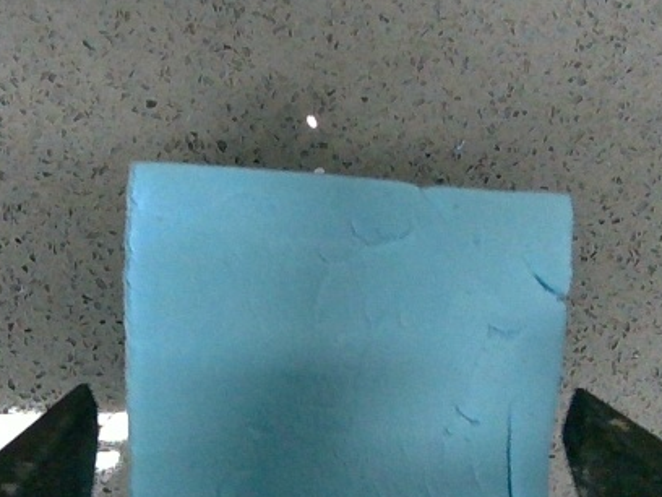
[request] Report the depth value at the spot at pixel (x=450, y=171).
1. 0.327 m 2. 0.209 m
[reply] 2
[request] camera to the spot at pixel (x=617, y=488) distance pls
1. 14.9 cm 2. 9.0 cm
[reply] 2
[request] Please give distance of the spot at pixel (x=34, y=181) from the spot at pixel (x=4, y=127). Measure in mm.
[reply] 17 mm
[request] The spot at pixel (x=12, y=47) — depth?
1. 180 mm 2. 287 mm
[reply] 1
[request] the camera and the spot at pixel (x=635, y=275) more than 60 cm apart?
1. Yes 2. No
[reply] 2
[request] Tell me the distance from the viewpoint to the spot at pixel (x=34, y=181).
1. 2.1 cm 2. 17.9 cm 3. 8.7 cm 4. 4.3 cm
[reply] 2
